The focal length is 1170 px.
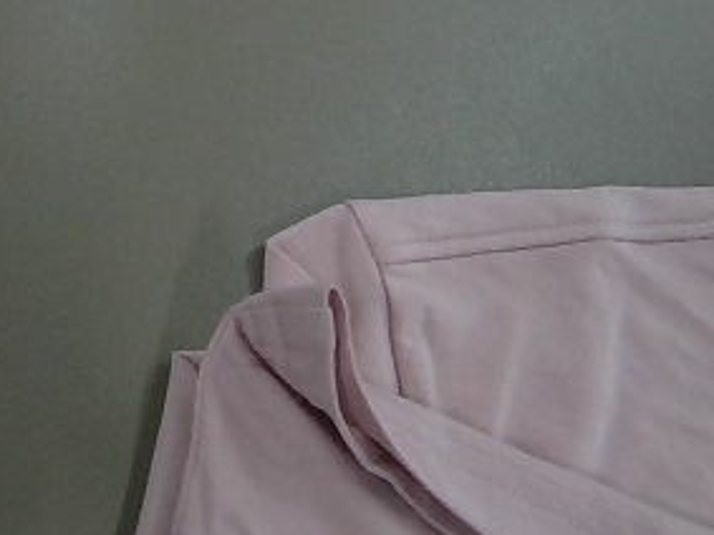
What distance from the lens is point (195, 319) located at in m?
0.247

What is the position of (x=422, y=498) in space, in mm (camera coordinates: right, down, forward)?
(13, 48, 252)

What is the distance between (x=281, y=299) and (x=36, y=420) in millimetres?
57

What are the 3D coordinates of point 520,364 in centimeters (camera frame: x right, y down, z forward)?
(3.7, 2.2, 27.4)

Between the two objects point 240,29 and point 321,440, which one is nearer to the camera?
point 321,440

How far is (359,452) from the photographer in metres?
0.246

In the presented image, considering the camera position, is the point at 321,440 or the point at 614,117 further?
the point at 614,117

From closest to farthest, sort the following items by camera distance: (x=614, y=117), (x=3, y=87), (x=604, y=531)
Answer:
(x=3, y=87) < (x=604, y=531) < (x=614, y=117)

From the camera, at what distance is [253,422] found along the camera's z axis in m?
0.243

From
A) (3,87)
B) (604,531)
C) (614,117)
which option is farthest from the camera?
(614,117)

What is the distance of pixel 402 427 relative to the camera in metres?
0.253

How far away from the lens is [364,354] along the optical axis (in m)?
0.257

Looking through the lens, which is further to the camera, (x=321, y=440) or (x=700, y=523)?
(x=700, y=523)

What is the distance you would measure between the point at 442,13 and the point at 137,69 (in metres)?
0.085

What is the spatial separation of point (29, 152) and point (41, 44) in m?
0.027

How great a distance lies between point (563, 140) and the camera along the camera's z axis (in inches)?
11.94

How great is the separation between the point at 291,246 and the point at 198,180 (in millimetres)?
25

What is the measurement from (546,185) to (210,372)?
4.04 inches

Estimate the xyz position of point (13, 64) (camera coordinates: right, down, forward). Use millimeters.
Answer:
(-74, -44, 247)

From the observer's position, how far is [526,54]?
308 mm

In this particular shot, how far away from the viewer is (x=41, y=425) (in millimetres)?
226

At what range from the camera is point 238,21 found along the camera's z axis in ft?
0.901
